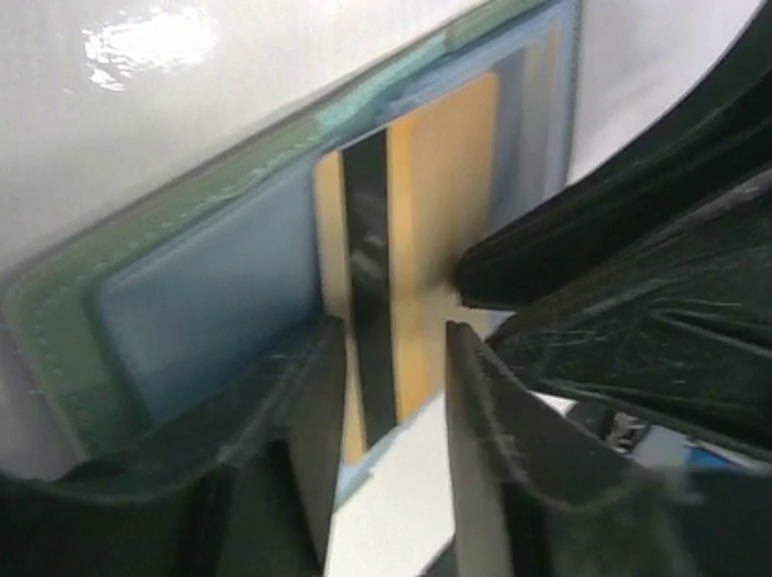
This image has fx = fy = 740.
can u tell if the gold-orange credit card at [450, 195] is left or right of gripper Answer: That's right.
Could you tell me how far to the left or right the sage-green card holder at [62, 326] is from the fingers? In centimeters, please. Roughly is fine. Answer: I'd say 4 centimeters to the left.
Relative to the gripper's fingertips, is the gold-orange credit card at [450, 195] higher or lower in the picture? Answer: In the picture, the gold-orange credit card at [450, 195] appears higher than the gripper's fingertips.
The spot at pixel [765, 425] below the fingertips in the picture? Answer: Yes.
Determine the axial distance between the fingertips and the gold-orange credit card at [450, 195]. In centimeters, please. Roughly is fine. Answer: Looks like 4 centimeters.
